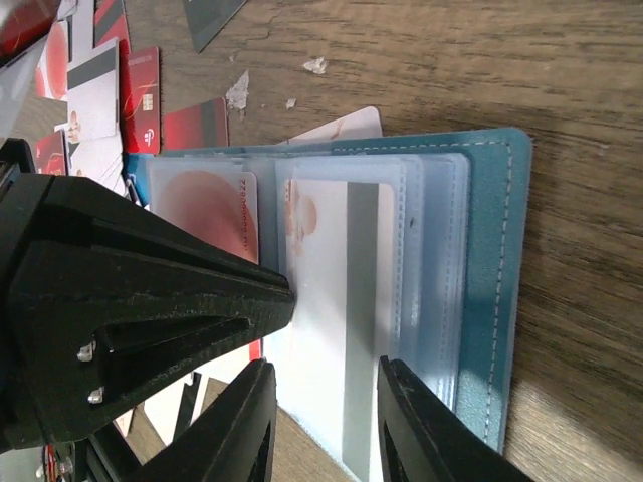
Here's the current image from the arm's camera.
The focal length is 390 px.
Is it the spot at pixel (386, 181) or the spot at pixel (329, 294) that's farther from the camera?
spot at pixel (329, 294)
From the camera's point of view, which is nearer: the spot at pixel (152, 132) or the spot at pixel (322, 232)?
spot at pixel (322, 232)
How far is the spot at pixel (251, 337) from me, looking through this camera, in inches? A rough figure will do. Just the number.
5
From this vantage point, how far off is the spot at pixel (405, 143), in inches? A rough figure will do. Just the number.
4
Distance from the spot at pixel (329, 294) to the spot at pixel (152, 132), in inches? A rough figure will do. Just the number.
6
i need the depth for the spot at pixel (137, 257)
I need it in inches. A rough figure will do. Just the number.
4
